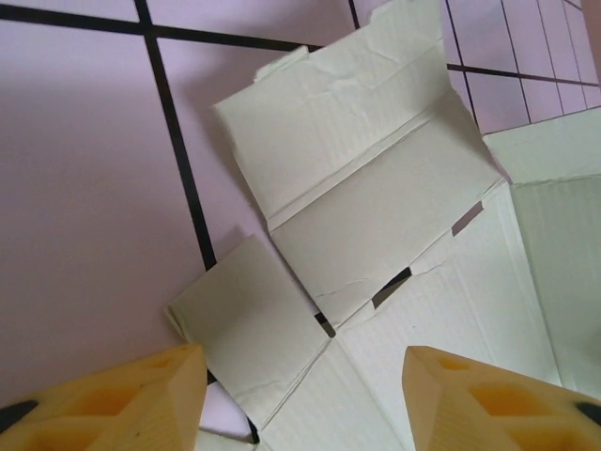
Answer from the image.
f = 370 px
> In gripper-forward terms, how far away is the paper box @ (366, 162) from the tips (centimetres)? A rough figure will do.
7 centimetres
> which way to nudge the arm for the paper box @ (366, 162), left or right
right
